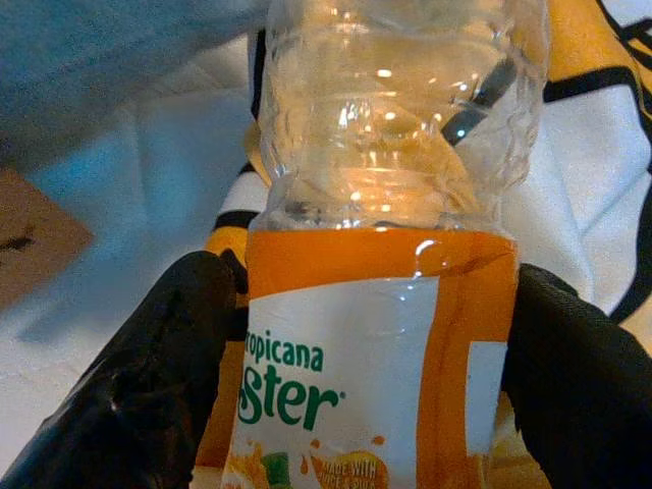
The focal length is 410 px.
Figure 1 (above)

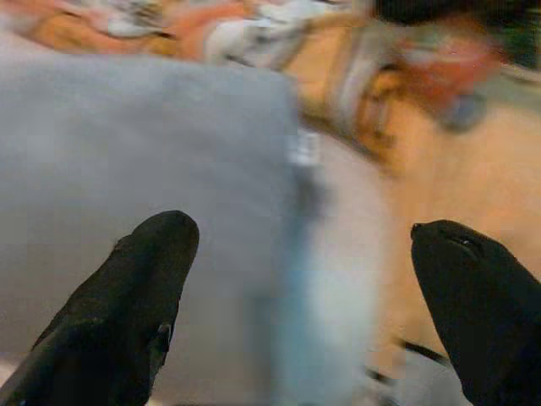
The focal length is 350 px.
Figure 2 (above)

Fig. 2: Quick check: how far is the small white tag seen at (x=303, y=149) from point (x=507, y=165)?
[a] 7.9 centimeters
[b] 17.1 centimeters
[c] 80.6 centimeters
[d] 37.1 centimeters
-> [b]
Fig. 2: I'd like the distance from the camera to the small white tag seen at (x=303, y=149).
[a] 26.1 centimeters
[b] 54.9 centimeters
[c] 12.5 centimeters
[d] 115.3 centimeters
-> [a]
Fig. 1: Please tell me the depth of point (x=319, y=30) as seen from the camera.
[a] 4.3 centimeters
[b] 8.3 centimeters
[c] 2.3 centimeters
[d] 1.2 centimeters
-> [b]
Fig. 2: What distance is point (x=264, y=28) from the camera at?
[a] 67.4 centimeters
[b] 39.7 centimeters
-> [b]
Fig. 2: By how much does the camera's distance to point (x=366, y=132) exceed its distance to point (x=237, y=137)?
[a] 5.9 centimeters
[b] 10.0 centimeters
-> [b]
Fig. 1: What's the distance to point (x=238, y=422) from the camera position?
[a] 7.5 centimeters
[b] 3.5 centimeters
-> [a]
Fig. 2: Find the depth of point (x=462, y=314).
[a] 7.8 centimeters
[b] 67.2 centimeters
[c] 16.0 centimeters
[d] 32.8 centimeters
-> [a]
